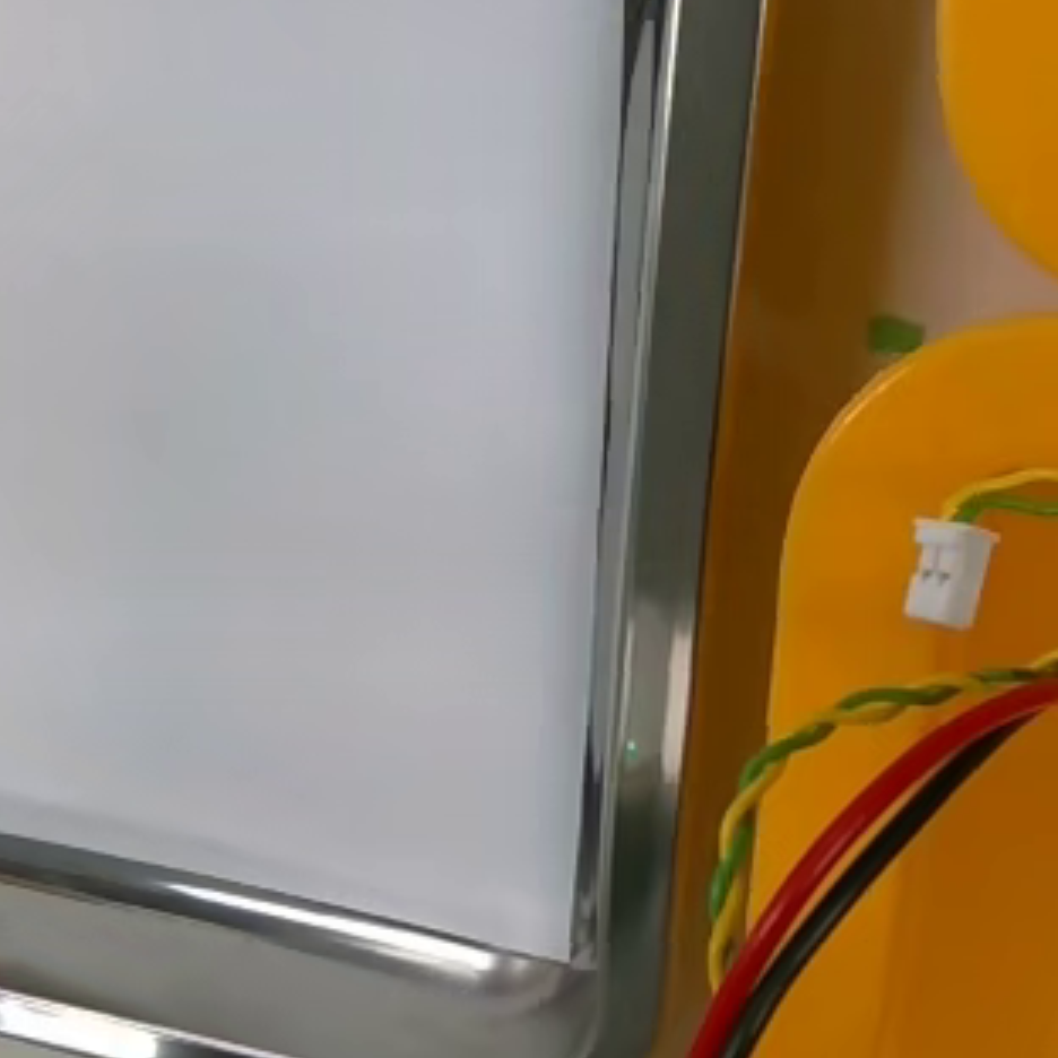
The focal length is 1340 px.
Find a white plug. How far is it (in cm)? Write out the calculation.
Pixel: (951, 571)
Edge pixels: (942, 625), (958, 525)
Span in the image = √((958 − 942)² + (625 − 525)²) = 101 px
Actual span ≈ 1.0 cm
Depth = focal length × actual span ÷ span in the image = 1340 × 1.0 ÷ 101 = 13.3 cm
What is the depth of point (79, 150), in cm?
21.0
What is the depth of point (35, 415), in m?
0.230
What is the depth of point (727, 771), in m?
0.227
